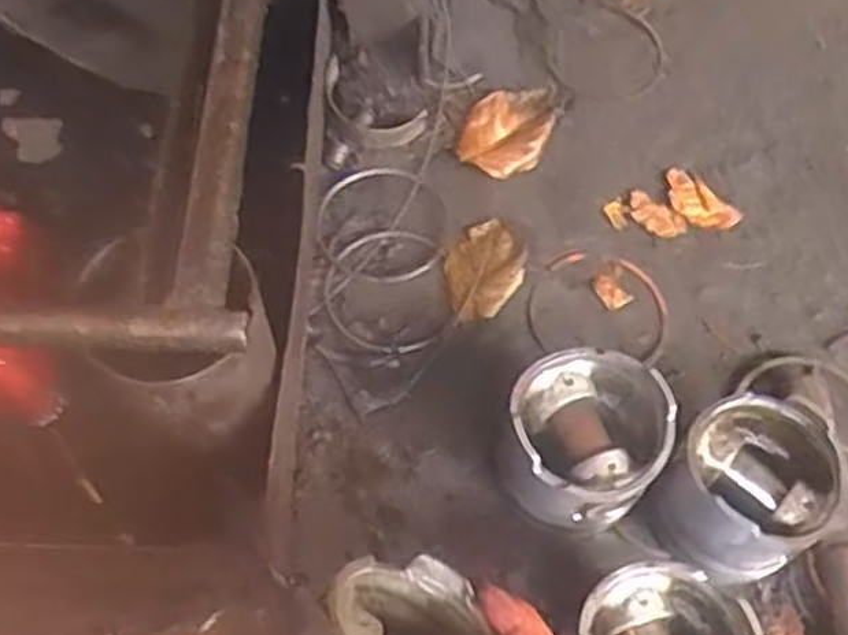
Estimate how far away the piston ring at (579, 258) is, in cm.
69.1
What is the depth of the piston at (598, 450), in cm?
59.5
